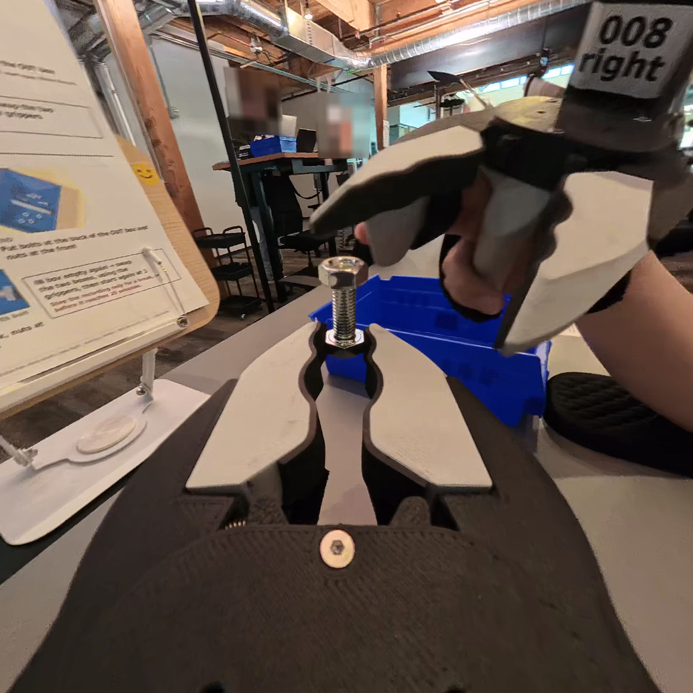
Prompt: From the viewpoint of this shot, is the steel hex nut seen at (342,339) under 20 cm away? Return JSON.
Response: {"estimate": true}

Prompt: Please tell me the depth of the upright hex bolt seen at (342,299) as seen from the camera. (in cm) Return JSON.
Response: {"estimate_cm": 11.4}

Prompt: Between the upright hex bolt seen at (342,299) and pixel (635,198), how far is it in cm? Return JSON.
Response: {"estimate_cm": 10.6}

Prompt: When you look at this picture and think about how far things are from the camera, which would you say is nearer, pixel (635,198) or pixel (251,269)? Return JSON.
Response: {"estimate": "pixel (635,198)"}

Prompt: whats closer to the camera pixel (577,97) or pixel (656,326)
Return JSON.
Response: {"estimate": "pixel (577,97)"}

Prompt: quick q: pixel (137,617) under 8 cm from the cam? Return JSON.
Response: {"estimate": true}

